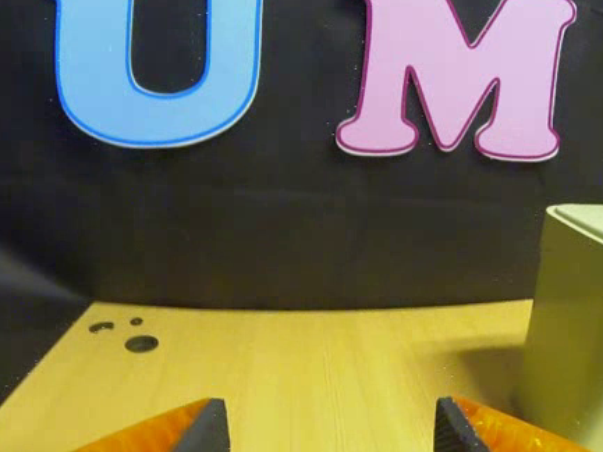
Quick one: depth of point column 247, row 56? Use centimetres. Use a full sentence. The z-distance from the camera to point column 247, row 56 is 55.6 centimetres.
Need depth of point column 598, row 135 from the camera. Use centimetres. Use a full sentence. The camera sees point column 598, row 135 at a depth of 60.5 centimetres.
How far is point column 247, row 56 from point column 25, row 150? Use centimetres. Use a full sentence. The direct distance between point column 247, row 56 and point column 25, row 150 works out to 37.4 centimetres.
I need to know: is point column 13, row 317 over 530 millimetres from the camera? Yes
